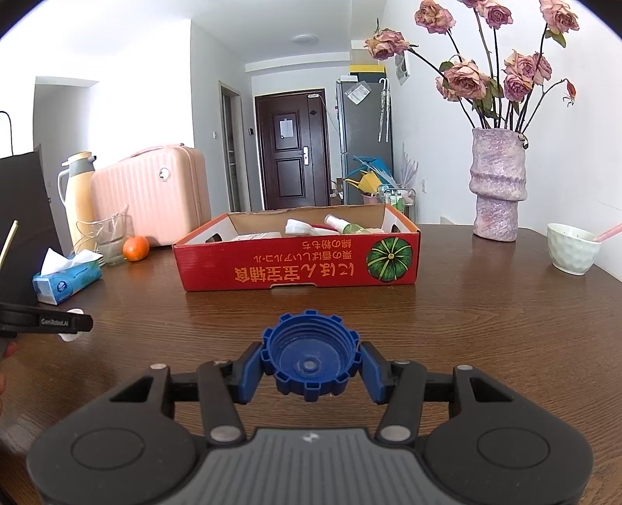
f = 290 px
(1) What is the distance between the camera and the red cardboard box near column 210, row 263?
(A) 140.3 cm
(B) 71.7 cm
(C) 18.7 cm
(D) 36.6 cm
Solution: (D)
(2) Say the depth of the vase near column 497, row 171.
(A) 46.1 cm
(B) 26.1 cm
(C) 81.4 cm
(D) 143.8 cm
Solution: (A)
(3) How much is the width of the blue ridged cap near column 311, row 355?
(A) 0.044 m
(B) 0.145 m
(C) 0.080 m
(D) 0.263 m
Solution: (A)
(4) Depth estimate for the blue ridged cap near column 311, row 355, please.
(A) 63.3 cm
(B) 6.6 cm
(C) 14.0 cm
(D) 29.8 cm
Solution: (C)
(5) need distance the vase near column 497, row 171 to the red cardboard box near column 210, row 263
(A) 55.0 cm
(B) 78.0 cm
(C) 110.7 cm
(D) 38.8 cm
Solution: (A)
